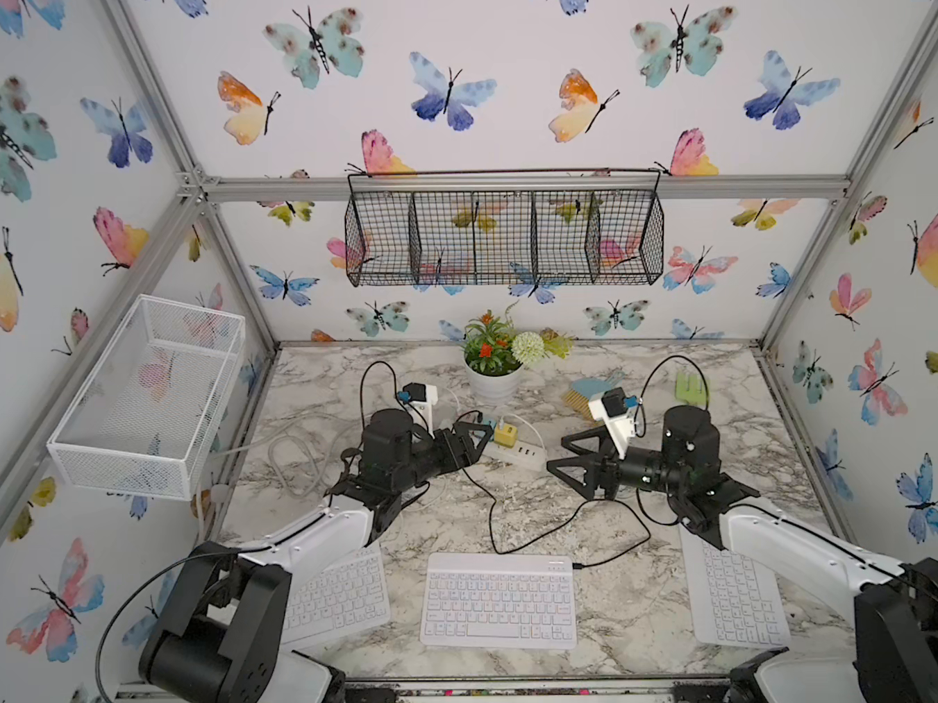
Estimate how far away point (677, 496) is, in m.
0.667
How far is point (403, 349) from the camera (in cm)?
123.1
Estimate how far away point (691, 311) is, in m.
1.199
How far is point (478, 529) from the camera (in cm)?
94.1
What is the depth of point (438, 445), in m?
0.779
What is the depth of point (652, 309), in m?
1.210
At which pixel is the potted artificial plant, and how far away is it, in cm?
(495, 357), 100.6 cm
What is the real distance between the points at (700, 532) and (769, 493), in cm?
43.4
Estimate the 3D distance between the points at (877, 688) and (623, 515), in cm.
52.0
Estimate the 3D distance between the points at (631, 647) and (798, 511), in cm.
41.4
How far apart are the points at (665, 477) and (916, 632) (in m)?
0.297
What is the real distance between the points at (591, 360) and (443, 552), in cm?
55.9
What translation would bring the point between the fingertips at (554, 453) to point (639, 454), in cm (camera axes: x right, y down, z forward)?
11.1, -0.6, -6.2
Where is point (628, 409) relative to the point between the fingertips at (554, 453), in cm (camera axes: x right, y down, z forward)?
9.4, -6.8, -7.1
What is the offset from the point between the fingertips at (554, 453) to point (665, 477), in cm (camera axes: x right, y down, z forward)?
13.4, 1.9, -10.2
